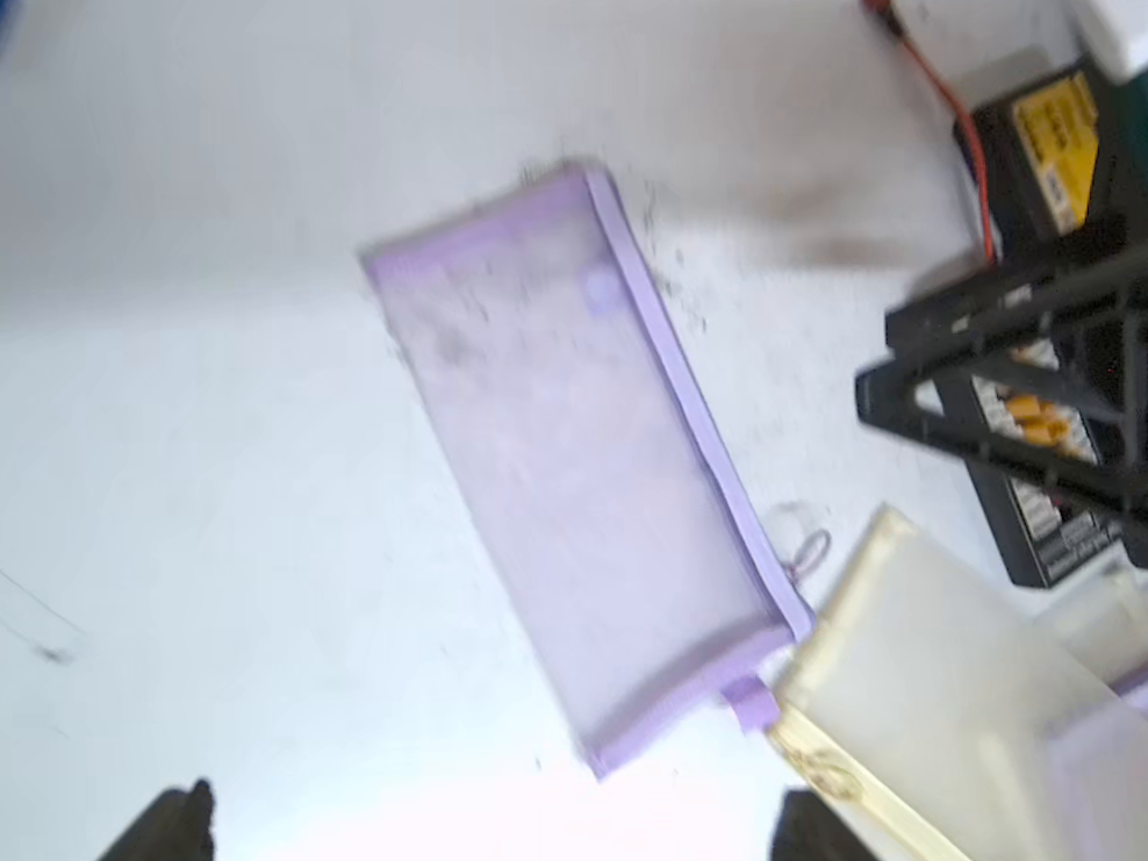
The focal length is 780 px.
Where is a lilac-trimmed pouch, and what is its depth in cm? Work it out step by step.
Pixel: (646, 581)
Opposite edges: (477, 210), (703, 699)
Apparent span = √((703 − 477)² + (699 − 210)²) = 539 px
True span ≈ 21.6 cm
Distance = focal length × true span ÷ apparent span = 780 × 21.6 ÷ 539 = 31.3 cm
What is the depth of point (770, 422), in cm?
35.6
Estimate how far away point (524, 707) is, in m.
0.310
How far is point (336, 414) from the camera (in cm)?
30.4
